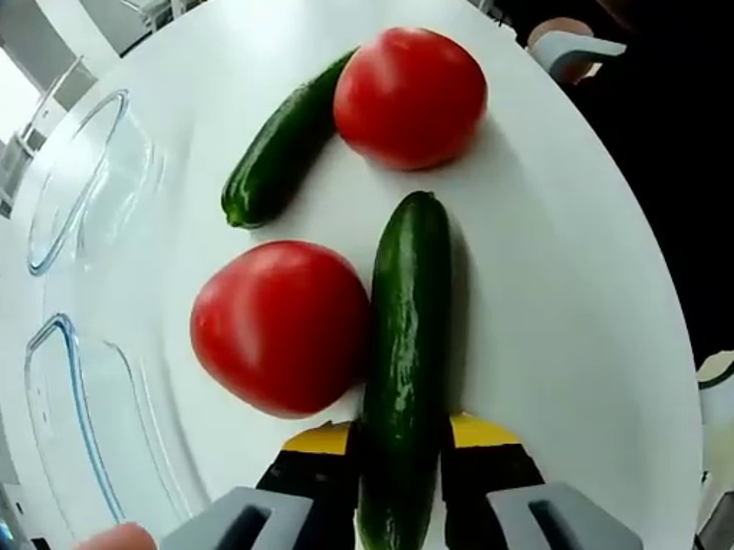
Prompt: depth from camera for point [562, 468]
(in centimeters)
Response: 10.5 centimeters.

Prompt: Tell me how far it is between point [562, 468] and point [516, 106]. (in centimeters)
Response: My estimate is 21.9 centimeters.

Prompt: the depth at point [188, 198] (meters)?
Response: I'd say 0.184 meters.

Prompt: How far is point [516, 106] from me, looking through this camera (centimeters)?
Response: Maybe 16.2 centimeters.

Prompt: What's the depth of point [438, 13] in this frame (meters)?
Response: It's 0.207 meters away.

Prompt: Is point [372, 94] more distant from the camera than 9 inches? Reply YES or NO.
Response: NO.

